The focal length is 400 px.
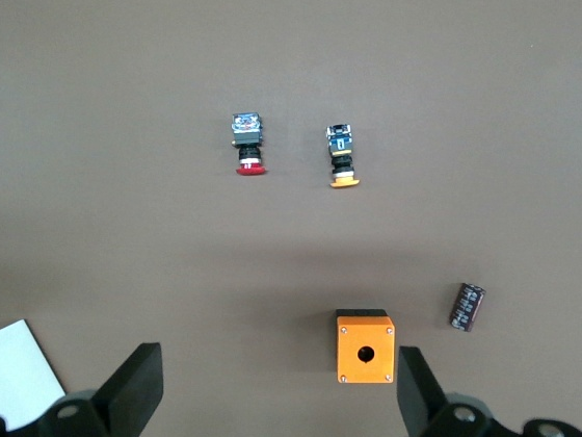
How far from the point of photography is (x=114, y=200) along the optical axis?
22.58 inches

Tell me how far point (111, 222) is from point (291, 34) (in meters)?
0.360

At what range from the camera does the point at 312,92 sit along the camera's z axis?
54.2 cm

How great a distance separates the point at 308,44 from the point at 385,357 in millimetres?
426

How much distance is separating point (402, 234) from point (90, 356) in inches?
19.06

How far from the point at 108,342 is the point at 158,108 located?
34.4 cm

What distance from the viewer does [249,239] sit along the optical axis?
57.0cm

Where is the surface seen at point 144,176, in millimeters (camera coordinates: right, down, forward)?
(-203, -59, 567)

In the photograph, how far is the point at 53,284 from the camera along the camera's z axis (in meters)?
0.592

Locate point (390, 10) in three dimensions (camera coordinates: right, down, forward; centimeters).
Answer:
(13.3, -27.8, 52.5)

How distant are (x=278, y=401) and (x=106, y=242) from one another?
0.336 metres

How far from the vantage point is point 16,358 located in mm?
552

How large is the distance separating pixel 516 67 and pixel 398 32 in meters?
0.167

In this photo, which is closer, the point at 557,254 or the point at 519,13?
the point at 519,13

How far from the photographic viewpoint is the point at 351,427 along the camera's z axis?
59.4 centimetres

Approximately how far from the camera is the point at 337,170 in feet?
1.737

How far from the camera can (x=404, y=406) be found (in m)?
0.135

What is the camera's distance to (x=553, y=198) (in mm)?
541

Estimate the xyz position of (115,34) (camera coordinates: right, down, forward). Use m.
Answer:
(-0.237, -0.249, 0.548)

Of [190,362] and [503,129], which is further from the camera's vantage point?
[190,362]

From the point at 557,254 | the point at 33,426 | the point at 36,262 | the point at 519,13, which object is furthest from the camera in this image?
the point at 36,262

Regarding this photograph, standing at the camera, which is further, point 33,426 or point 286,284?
point 286,284

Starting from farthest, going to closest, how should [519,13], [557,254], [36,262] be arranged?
[36,262] > [557,254] > [519,13]
